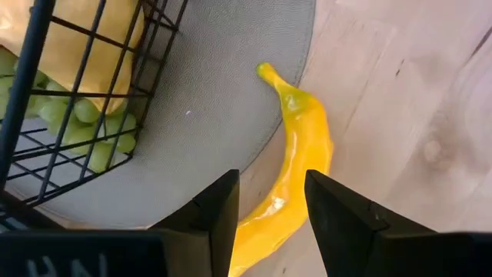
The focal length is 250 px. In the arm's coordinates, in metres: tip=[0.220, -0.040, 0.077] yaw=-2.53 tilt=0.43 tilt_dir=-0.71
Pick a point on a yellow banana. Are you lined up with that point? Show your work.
Yellow banana: at (296, 146)
Going straight down, the gripper lands at: (274, 173)
Offset right in the image ≈ 0.015 m
Offset up in the image ≈ 0.019 m
Image right, in the arm's axes = (cos(yaw), sin(yaw)) = (cos(-2.53), sin(-2.53)) = (-0.819, -0.574)
Image up, in the arm's axes = (-sin(yaw), cos(yaw)) = (0.574, -0.819)
Move = offset right · image right + offset up · image up = 0.015 · (-0.819, -0.574) + 0.019 · (0.574, -0.819) = (-0.001, -0.024) m
Goal = tip + move = (0.220, -0.040) + (-0.001, -0.024) = (0.219, -0.064) m
Distance to move = √((-0.001)² + (-0.024)²) = 0.024 m
Lined up (within 0.02 m)? 0.024 ≥ 0.02, so no
